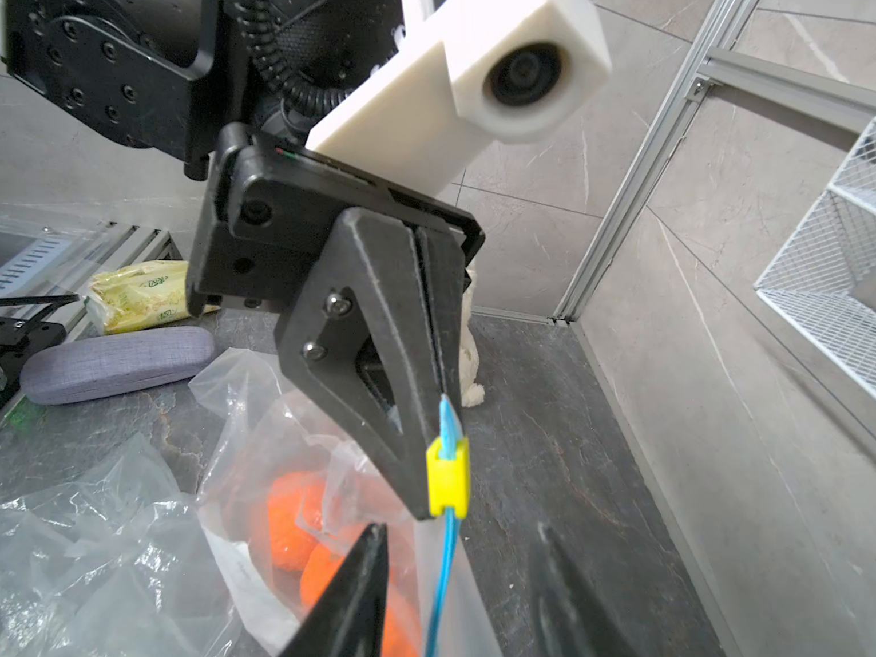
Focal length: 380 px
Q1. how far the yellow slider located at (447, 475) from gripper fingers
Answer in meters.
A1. 0.020 m.

